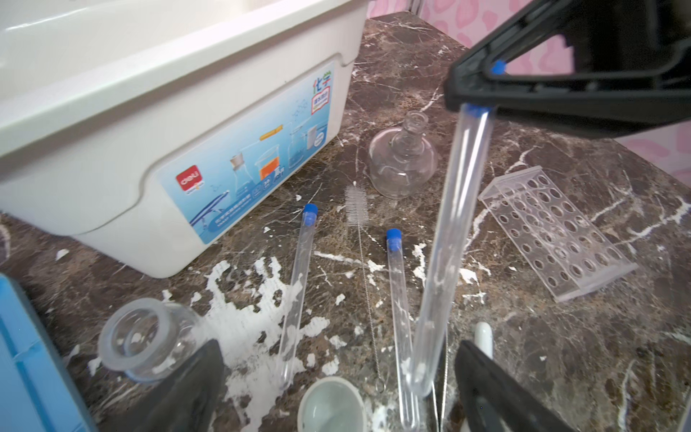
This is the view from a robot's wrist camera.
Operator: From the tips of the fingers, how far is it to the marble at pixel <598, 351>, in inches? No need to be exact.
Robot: 11
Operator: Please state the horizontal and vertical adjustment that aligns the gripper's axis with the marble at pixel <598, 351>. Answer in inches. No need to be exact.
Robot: right 10; down 5
